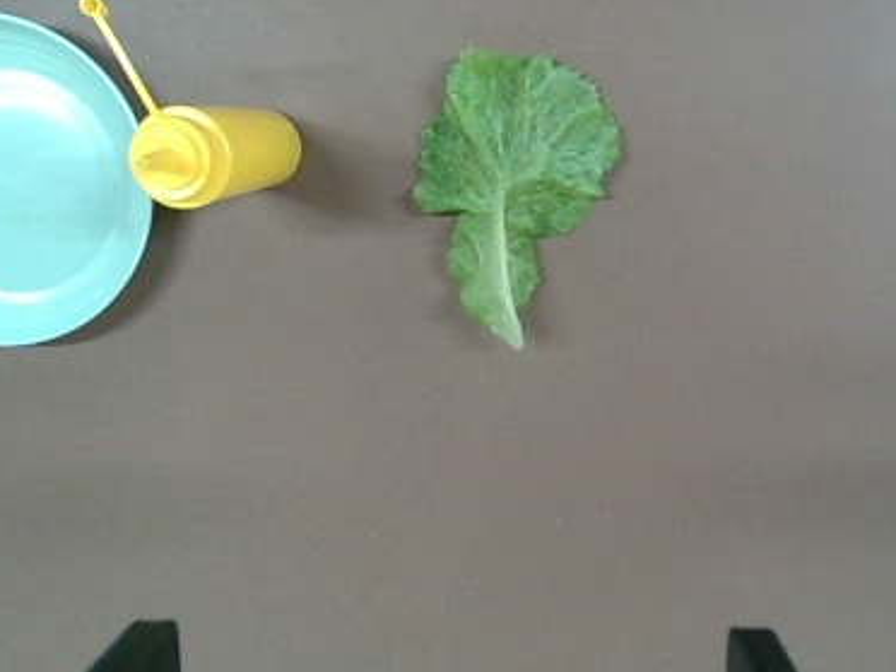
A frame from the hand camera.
Suppose the yellow squeeze bottle at (217,160) leans over sideways onto the green lettuce leaf. Which side of the yellow squeeze bottle at (217,160) should be propped, left or right, camera's view?

right

Which edge should a side-to-side scan start from, right or left, if the green lettuce leaf is meant to come ahead of the yellow squeeze bottle at (217,160)?

right

